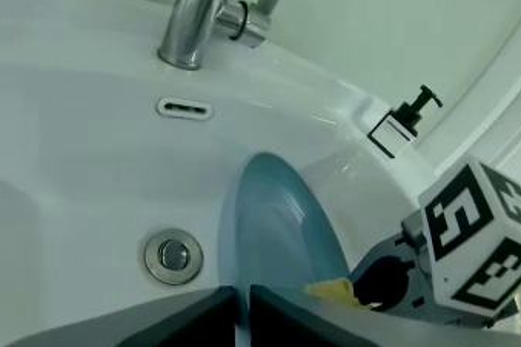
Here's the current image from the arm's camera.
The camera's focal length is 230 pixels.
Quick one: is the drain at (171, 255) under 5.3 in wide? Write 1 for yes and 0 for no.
1
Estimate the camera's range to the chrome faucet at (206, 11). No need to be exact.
19 cm
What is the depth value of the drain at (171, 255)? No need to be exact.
23 cm
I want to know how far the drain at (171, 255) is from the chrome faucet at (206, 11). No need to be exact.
24 cm
